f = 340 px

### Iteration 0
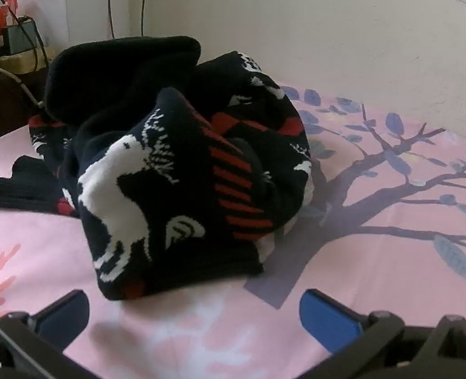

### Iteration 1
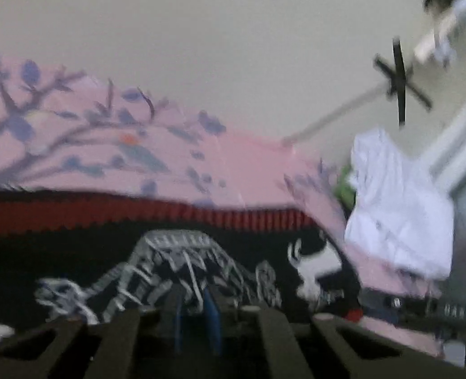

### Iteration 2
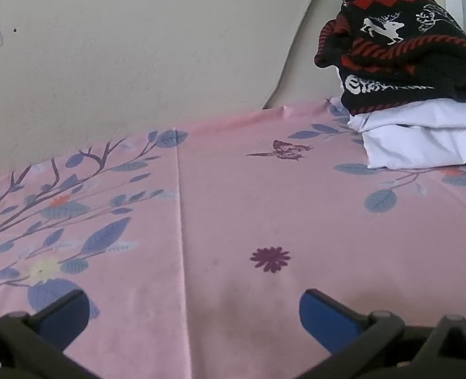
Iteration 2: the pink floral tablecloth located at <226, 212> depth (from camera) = 10.7 in.
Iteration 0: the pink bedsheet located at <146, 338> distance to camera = 5.8 in.
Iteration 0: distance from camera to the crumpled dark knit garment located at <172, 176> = 6.3 in.
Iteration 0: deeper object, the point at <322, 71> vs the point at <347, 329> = The point at <322, 71>.
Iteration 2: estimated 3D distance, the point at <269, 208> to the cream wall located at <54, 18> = 13.8 in.
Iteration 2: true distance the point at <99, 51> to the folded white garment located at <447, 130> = 16.3 in.
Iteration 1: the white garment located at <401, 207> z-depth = 19.6 in.
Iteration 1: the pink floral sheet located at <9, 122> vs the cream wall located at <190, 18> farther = The cream wall.
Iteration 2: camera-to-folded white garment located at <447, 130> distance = 11.5 in.
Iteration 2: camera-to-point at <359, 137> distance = 15.3 in.
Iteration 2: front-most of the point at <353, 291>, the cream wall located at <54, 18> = The point at <353, 291>.
